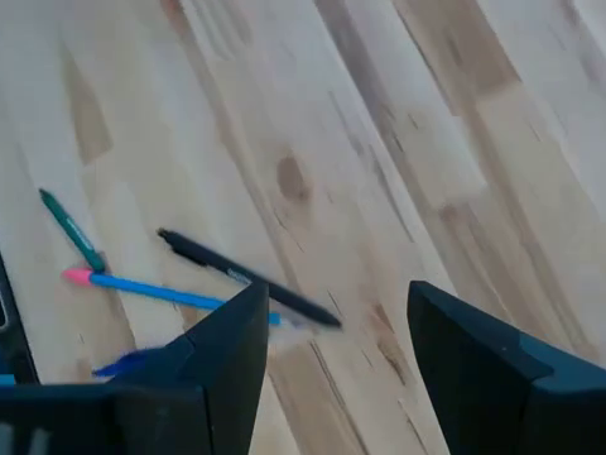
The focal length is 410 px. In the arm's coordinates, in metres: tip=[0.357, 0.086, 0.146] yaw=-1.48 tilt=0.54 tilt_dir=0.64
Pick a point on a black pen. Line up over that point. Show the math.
Black pen: at (186, 247)
Spot straight below the gripper: (396, 281)
Offset right in the picture ≈ -0.143 m
Offset up in the picture ≈ 0.023 m
Picture right, in the arm's axes = (cos(yaw), sin(yaw)) = (cos(-1.48), sin(-1.48)) = (0.091, -0.996)
Picture up, in the arm's axes = (-sin(yaw), cos(yaw)) = (0.996, 0.091)
Move = offset right × picture right + offset up × picture up = -0.143 × (0.091, -0.996) + 0.023 × (0.996, 0.091) = (0.010, 0.145) m
Goal = tip + move = (0.357, 0.086) + (0.010, 0.145) = (0.367, 0.231) m
Length of the move = √(0.010² + 0.145²) = 0.145 m
Lined up already (within 0.02 m)? 0.145 ≥ 0.02, so no
